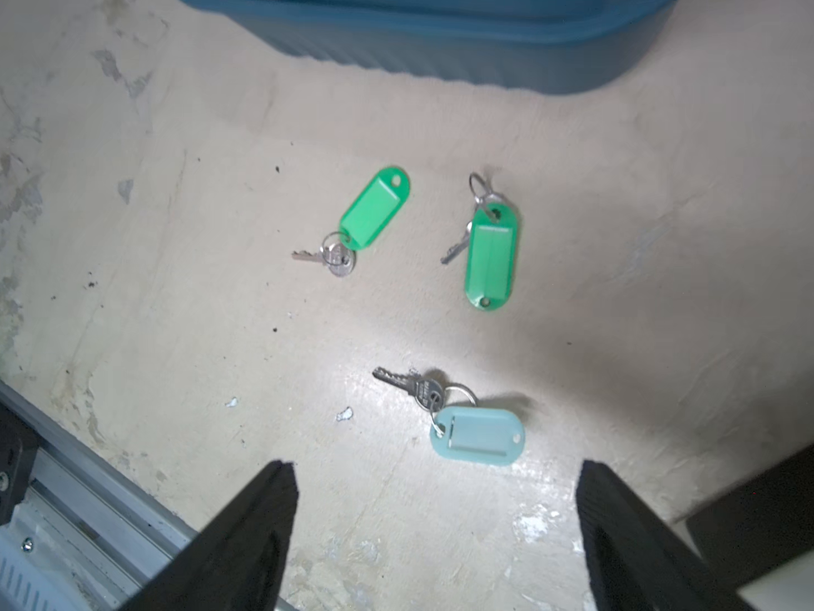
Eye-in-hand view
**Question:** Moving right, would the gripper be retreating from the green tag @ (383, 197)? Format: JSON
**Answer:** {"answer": true}

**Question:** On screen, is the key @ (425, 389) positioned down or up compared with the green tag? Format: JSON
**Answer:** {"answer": "down"}

